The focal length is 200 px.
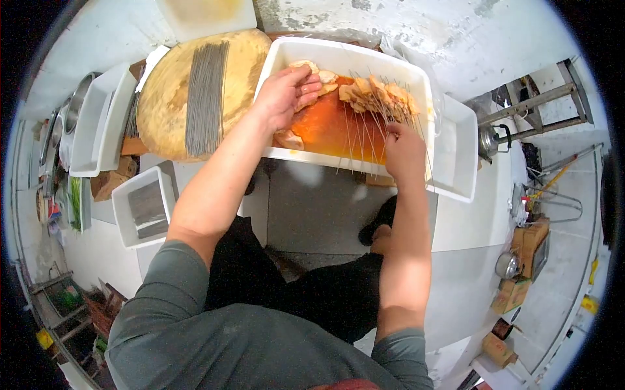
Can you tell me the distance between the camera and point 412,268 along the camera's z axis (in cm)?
28.0

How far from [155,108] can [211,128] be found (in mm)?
229

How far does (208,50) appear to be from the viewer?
0.411m

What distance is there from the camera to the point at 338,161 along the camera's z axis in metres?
0.381

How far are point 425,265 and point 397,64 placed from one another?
500mm

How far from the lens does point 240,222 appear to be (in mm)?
468

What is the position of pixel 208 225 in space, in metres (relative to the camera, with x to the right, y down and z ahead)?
(-0.151, 0.038, 0.262)

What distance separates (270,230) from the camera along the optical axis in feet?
2.623

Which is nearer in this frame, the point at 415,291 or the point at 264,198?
the point at 415,291

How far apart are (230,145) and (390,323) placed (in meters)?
0.375

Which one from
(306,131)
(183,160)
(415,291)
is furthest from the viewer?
(306,131)

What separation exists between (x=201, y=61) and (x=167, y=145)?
0.265 metres

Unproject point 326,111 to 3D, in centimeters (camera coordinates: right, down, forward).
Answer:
(3.7, -23.6, 50.3)

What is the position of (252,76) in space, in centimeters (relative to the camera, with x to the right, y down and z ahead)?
(-15.7, -32.0, 43.3)

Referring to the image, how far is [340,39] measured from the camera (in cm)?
47.6

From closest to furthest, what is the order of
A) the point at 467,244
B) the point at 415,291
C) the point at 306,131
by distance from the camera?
the point at 415,291 → the point at 306,131 → the point at 467,244

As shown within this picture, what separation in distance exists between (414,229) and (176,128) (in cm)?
58.3

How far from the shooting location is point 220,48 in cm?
41.4

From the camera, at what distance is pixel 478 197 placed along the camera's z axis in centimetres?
74.1

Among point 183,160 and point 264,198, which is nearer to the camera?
point 183,160

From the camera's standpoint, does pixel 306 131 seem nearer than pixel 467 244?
Yes

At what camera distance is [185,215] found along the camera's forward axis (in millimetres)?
247

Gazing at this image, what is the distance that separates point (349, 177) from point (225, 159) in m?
0.612
